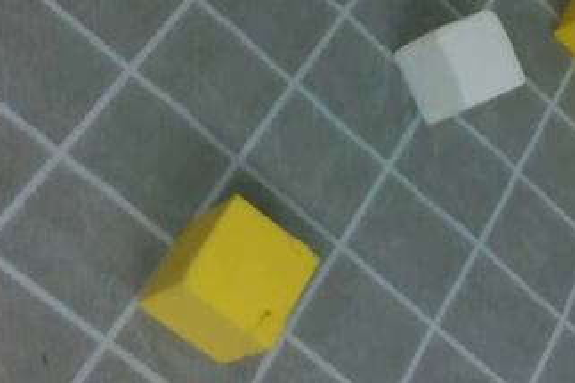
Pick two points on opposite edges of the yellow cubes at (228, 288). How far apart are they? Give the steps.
Physical span ≈ 4.9 cm
Edges: (191, 345), (273, 222)
Span in the image = √((273 − 191)² + (345 − 222)²) = 148 px
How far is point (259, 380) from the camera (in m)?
0.360
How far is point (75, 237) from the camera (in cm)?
34.0
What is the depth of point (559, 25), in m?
0.475
